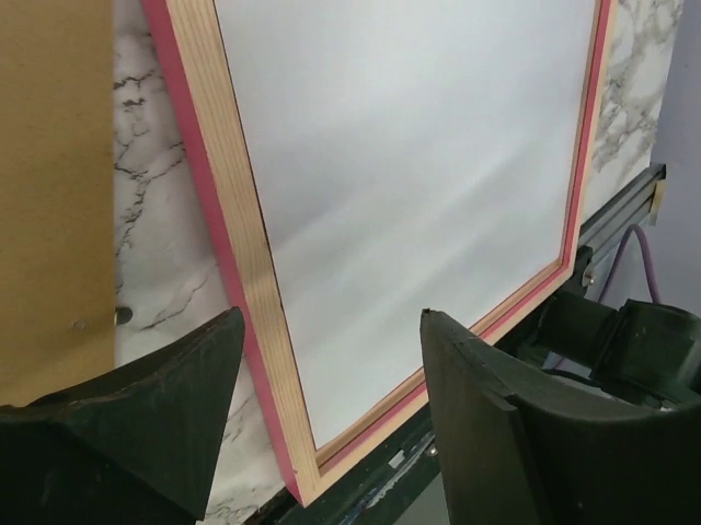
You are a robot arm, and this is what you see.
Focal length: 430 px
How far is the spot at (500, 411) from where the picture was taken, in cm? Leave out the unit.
7.3

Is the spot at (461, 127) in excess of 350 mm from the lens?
No.

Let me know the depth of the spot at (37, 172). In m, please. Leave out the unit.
0.133

